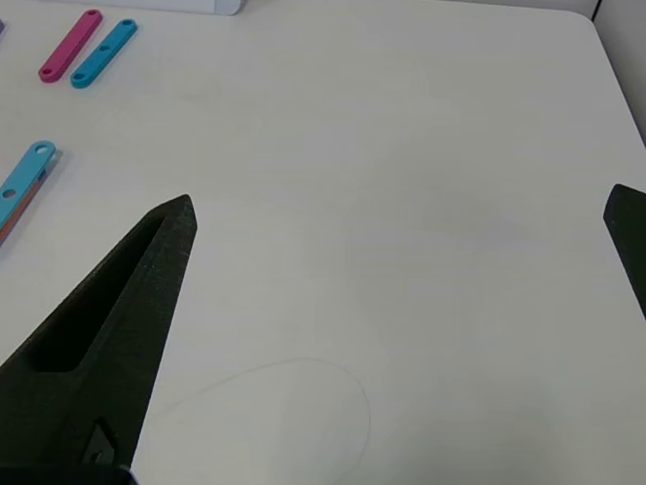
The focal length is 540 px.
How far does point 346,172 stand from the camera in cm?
44.1

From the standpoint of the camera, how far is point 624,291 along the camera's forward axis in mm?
363

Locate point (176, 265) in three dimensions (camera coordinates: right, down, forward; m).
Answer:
(-0.032, 0.005, 0.121)

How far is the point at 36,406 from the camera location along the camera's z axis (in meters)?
0.076

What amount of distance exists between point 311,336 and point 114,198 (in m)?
0.197

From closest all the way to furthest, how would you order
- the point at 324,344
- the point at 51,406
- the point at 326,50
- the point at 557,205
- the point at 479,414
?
1. the point at 51,406
2. the point at 479,414
3. the point at 324,344
4. the point at 557,205
5. the point at 326,50

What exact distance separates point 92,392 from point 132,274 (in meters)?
0.026

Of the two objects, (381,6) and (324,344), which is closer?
(324,344)

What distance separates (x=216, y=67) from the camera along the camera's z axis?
21.17 inches

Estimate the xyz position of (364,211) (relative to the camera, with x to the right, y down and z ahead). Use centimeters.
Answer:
(3.2, -2.4, 41.4)

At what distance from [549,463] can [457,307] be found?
0.355 feet

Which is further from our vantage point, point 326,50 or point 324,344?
point 326,50

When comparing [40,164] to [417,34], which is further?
[417,34]

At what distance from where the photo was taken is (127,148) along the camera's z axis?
1.518 ft

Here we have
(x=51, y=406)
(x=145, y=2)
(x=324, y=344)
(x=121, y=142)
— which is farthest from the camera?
(x=145, y=2)

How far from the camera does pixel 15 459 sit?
0.069 metres

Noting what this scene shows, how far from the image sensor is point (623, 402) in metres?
0.311

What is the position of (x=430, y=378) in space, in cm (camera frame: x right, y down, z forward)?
(6.5, 8.2, 32.5)

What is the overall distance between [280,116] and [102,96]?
0.553ft

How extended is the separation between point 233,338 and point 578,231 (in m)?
0.266

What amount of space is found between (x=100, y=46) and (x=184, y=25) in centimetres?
9.2

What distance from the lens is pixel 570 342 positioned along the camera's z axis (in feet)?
1.108

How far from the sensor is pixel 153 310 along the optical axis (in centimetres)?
10.6
